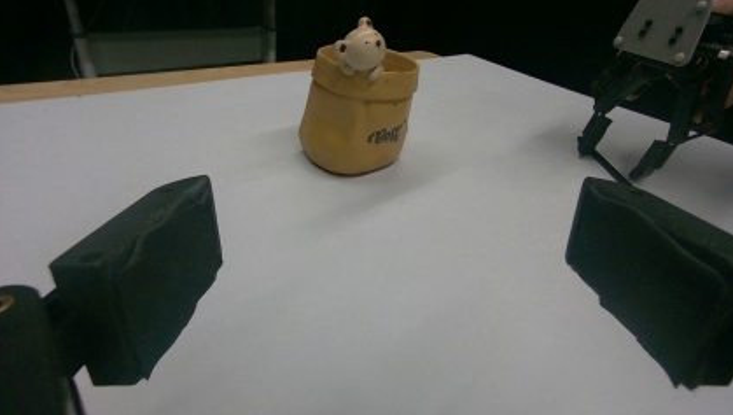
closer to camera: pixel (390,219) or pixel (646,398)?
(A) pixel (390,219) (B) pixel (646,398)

B

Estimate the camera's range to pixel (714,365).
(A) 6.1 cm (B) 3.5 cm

A

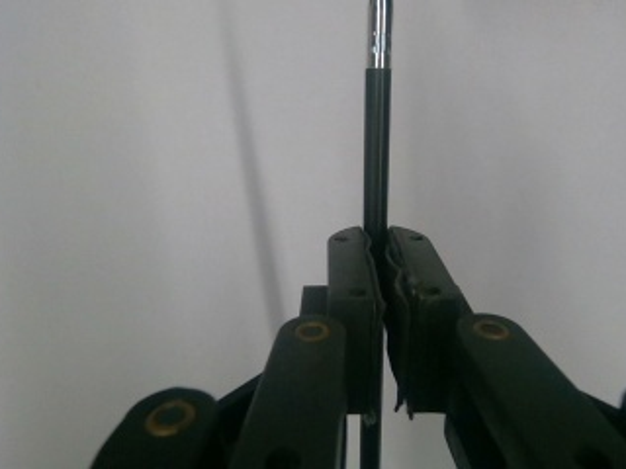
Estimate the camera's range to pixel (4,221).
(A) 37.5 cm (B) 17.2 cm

B

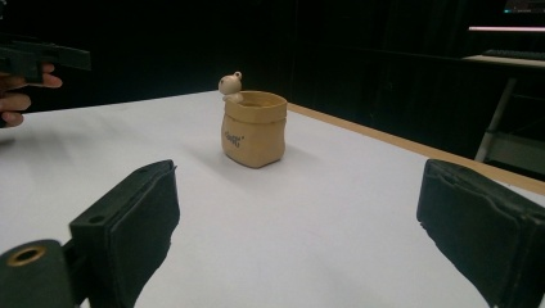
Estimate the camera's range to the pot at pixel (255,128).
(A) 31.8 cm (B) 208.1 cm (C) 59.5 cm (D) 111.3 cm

A

